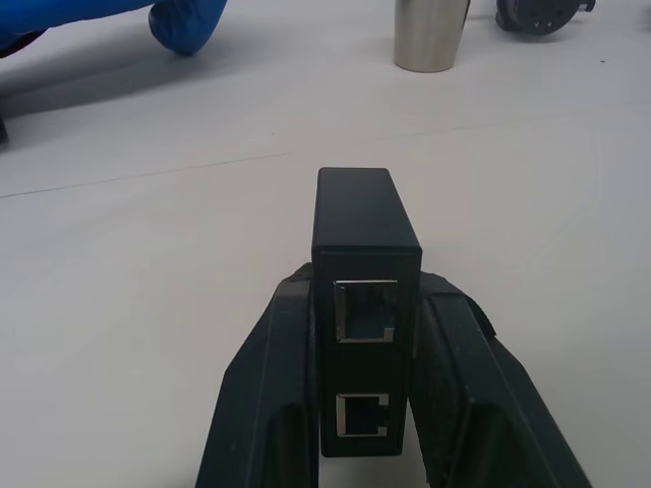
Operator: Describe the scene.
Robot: A dark gripper holds a black rectangular object with metal-edged openings above a pale, flat surface. In the background are a metallic cup-like object, a round dark item and part of something bright blue.
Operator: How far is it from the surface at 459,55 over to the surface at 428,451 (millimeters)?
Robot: 328 mm
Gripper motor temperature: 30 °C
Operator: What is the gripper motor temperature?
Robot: The gripper motor temperature is 30 °C.
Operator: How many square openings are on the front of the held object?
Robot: Two openings.
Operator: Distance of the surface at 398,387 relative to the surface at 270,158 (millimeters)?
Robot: 169 mm
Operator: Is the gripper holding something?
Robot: Yes, the gripper is holding a dark, box-shaped object.
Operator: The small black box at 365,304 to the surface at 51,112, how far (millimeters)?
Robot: 303 mm
